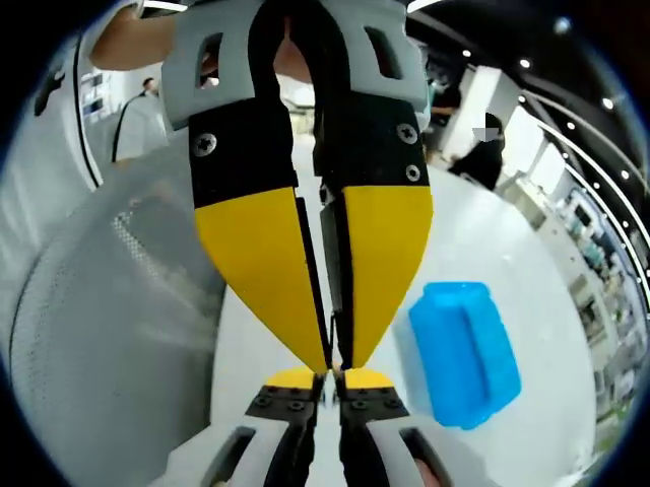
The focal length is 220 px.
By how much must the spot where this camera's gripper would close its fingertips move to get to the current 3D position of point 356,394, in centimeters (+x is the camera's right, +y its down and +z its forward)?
(0.8, -0.5, -4.9)

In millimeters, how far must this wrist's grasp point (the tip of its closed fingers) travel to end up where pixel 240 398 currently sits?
107

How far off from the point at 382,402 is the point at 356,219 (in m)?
0.068

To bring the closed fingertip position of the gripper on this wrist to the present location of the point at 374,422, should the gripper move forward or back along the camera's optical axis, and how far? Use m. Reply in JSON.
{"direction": "back", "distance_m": 0.072}

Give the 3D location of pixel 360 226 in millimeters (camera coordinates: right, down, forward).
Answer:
(9, -9, 60)

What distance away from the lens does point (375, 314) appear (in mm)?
67

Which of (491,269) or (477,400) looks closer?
(477,400)

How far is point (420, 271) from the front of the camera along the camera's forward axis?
30.5 centimetres

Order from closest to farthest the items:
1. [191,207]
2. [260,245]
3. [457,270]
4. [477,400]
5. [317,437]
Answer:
[260,245] < [317,437] < [477,400] < [191,207] < [457,270]

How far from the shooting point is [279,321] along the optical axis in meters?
0.064

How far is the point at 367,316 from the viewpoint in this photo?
67mm

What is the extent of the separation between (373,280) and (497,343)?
0.271 meters

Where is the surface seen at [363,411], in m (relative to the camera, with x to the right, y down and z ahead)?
(0.013, 0.056, 0.063)

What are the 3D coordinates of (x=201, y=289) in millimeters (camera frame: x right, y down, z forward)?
(-143, 36, 214)

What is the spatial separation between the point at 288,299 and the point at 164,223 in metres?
0.315

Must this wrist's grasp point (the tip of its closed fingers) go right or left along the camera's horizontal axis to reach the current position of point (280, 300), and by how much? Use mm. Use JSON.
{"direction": "left", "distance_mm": 18}

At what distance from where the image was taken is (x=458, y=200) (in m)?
0.534

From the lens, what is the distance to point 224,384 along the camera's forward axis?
15.6cm

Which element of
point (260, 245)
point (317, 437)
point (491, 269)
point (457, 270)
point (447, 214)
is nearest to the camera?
point (260, 245)

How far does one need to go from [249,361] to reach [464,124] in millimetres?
4089

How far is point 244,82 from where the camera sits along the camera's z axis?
0.141 feet

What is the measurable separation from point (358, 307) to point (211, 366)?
180 mm

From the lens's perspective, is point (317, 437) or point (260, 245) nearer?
point (260, 245)

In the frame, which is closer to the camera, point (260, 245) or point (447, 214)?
point (260, 245)

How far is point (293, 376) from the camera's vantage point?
86 mm

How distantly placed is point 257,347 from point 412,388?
0.552 feet

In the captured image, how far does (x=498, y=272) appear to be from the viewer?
36.0 centimetres
